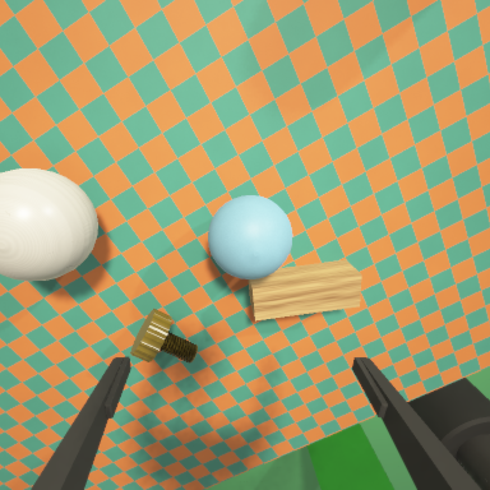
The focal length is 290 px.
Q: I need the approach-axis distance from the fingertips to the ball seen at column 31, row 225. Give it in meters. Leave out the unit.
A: 0.052
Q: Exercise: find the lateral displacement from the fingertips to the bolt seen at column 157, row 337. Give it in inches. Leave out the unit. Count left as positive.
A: 2.2
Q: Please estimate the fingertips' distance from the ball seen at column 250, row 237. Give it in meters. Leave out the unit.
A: 0.073
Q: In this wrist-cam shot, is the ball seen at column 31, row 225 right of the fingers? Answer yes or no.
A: No
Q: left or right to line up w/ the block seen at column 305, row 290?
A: right
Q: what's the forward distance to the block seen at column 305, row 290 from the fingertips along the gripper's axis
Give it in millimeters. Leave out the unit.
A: 96
